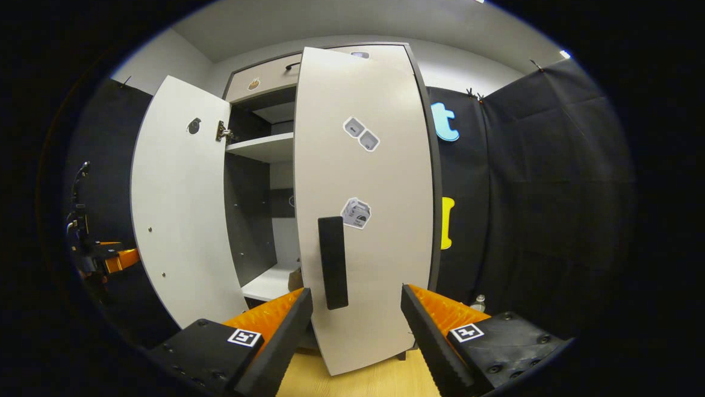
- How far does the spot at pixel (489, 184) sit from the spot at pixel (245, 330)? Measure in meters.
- About 1.297 meters
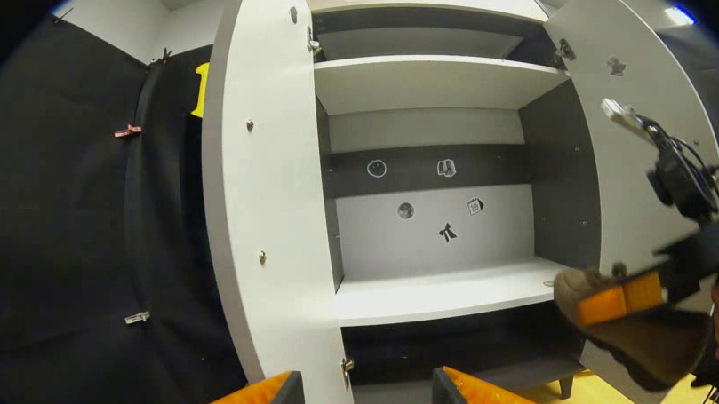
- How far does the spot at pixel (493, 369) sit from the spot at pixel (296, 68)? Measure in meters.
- About 0.647 meters
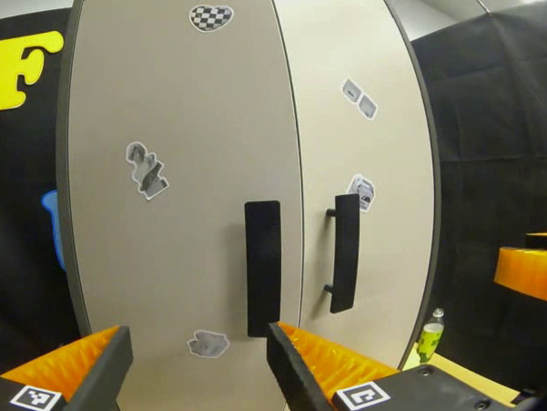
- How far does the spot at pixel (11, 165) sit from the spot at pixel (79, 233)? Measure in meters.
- About 0.652 meters
